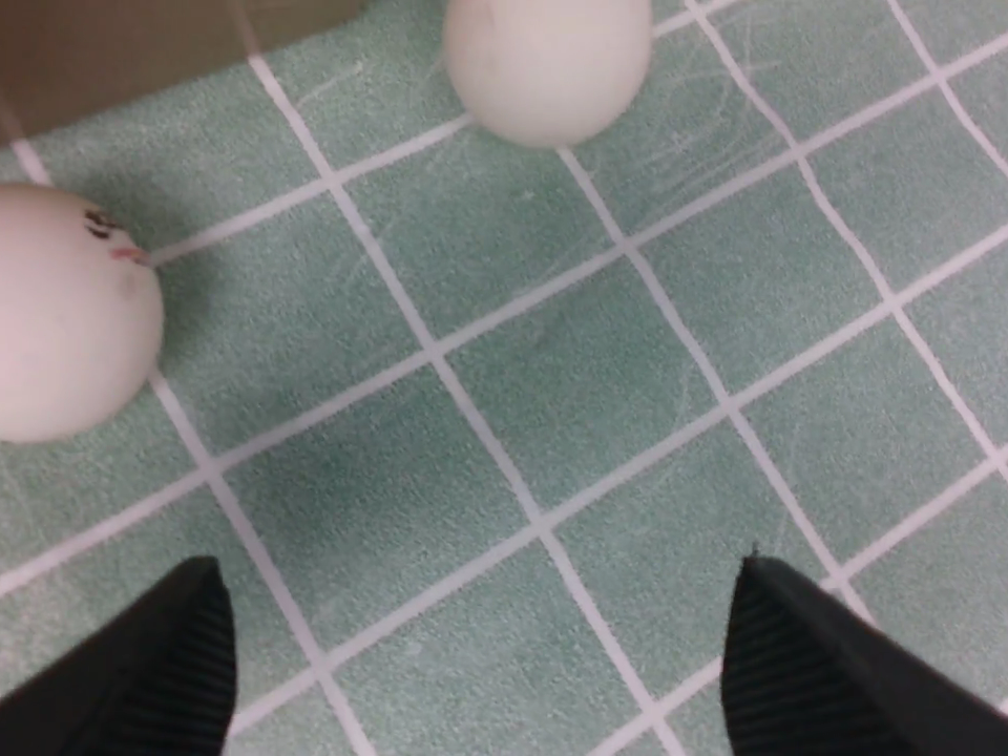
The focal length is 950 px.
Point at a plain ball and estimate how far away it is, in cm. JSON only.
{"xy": [549, 64], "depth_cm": 17.1}
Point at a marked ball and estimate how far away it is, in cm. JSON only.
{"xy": [20, 312], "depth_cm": 13.3}
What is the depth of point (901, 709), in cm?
8.1
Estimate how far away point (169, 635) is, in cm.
9.5
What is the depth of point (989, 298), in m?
0.21
